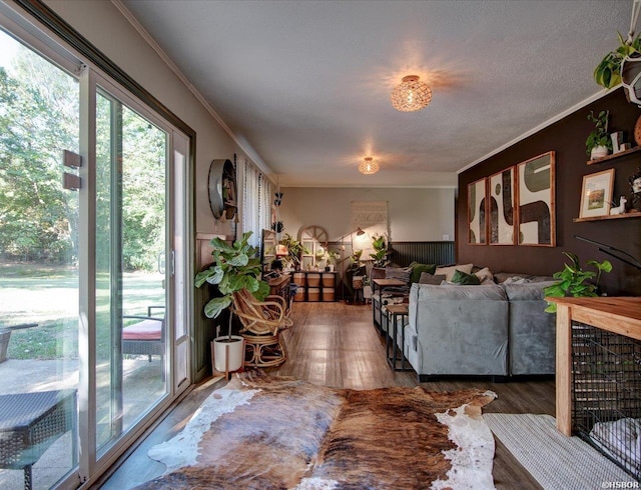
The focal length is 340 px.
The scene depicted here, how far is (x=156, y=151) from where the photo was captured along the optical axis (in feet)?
8.43

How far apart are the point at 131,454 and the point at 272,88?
9.44 ft

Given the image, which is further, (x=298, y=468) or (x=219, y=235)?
(x=219, y=235)

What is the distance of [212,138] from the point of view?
363cm

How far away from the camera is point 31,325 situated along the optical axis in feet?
4.91

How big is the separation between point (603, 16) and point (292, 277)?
21.3 ft

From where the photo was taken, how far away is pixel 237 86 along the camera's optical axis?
9.78 ft

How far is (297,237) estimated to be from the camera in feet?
27.2

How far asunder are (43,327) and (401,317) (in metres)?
3.27

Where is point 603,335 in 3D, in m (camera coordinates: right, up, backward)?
(2.08, -0.67, -2.53)

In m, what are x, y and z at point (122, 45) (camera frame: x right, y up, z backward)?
(-1.15, 1.17, -2.01)

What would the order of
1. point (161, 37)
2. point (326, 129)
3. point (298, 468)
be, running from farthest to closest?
1. point (326, 129)
2. point (161, 37)
3. point (298, 468)

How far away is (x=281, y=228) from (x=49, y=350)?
243 inches

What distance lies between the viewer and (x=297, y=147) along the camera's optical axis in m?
4.92

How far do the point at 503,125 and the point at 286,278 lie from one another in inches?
144

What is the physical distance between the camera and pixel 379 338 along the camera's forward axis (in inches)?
183

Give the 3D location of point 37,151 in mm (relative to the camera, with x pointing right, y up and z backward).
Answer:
(-1242, 411, -1512)

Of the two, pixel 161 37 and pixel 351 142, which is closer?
pixel 161 37

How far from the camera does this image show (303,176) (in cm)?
720

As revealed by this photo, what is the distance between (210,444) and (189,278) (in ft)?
4.62

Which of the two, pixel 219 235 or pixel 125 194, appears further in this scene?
pixel 219 235

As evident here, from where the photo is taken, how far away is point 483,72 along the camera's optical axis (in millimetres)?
2738

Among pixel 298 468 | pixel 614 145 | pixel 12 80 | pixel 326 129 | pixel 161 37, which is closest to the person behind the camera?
pixel 12 80
